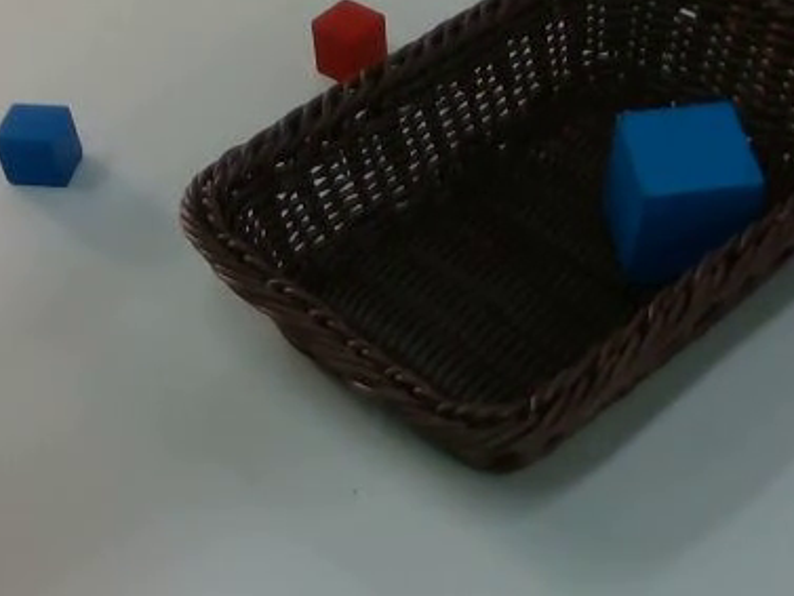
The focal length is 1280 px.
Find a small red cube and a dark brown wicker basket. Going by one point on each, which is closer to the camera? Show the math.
Small red cube: pixel (348, 36), depth: about 65.6 cm
Dark brown wicker basket: pixel (365, 348), depth: about 46.5 cm
Comparison: 46.5 < 65.6
Closer: dark brown wicker basket
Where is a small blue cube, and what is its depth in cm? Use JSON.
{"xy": [41, 140], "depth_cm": 61.2}
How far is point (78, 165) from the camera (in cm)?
64.1
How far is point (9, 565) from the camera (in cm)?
48.1
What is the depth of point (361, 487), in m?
0.50
